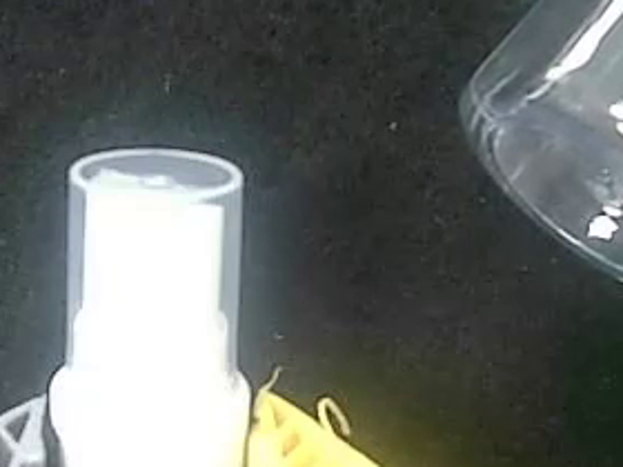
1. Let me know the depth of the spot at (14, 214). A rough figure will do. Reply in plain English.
Roughly 15 centimeters.
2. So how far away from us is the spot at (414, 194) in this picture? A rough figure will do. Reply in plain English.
15 centimeters.
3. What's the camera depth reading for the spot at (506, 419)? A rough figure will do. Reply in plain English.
It's about 15 centimeters away.
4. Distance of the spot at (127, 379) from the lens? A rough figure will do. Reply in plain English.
I'd estimate 11 centimeters.
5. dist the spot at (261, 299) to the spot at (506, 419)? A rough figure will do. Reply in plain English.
About 4 centimeters, straight-line.
